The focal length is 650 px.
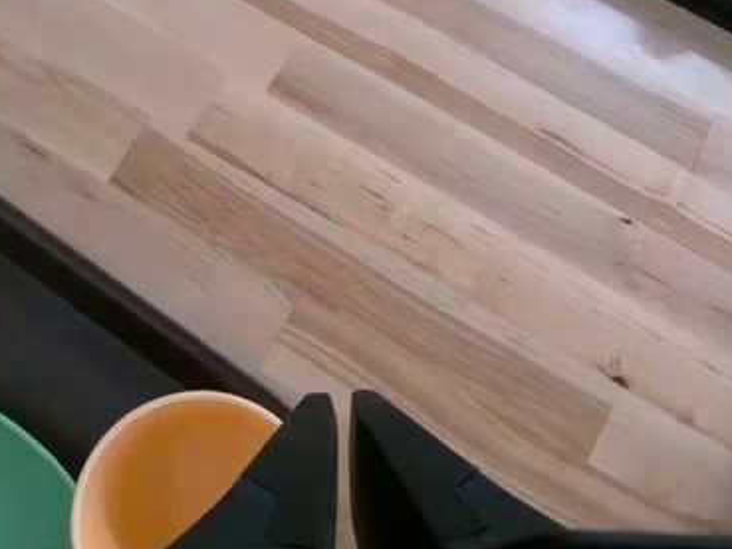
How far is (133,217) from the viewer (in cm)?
32.7

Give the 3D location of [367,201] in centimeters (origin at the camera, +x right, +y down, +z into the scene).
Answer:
(0.0, -3.9, 35.5)

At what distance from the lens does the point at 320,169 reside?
1.161 feet

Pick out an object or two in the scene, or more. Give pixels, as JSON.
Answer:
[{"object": "orange cup", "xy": [165, 474]}]

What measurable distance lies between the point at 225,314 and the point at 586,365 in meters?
0.191

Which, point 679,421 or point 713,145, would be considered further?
point 713,145

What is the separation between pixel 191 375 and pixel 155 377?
18mm

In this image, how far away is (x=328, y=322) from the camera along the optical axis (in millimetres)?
333

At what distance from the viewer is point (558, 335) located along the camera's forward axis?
0.356 metres

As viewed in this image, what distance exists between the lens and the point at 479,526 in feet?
0.202

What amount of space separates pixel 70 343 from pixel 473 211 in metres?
0.224

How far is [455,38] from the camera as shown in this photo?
0.391 meters

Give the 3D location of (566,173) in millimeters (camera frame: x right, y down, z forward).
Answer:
(110, -56, 382)

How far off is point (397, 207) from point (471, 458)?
137mm

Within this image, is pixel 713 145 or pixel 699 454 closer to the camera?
pixel 699 454

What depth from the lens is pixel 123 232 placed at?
324mm

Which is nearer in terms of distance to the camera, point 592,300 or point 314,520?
point 314,520

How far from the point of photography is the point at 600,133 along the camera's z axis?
0.393m
